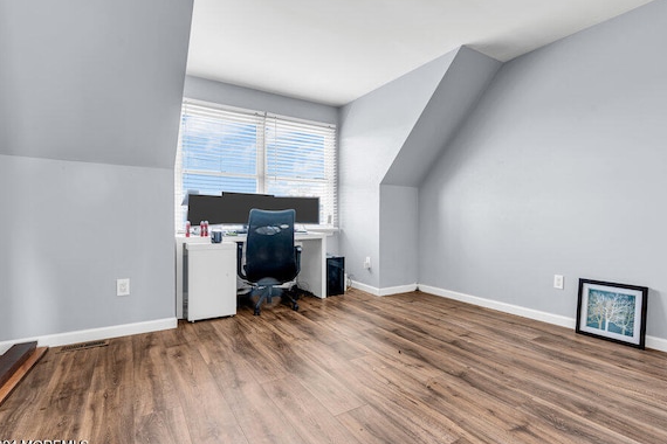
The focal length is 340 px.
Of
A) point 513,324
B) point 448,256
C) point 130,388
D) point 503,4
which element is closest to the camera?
point 130,388

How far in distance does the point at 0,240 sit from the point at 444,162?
12.6 feet

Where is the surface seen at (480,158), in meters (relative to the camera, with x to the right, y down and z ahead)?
(1.53, -0.66, 3.42)

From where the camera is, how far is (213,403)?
5.60 feet

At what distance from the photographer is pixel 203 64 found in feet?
11.0

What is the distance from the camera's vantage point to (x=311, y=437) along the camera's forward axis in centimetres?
144

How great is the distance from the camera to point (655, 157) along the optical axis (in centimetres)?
226

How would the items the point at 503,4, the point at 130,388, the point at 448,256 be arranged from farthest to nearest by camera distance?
1. the point at 448,256
2. the point at 503,4
3. the point at 130,388

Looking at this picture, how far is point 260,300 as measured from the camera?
10.5ft

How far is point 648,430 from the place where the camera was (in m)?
1.43

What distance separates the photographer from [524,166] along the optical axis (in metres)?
3.04

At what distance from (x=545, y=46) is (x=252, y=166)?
10.4 ft

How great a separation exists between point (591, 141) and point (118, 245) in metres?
3.77

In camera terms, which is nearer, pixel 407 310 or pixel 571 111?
pixel 571 111

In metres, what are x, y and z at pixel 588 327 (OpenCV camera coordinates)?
(1.99, 0.83, 2.56)

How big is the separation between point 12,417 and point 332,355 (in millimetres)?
1600

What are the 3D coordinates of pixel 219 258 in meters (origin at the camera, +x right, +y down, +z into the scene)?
(-1.01, 0.33, 3.06)

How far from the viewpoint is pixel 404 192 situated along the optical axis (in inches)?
159

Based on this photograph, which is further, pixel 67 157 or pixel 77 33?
pixel 67 157

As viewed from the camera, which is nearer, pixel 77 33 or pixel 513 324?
pixel 77 33

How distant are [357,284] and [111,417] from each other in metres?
2.91

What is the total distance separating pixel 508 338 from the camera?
2539mm

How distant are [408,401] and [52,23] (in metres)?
2.69
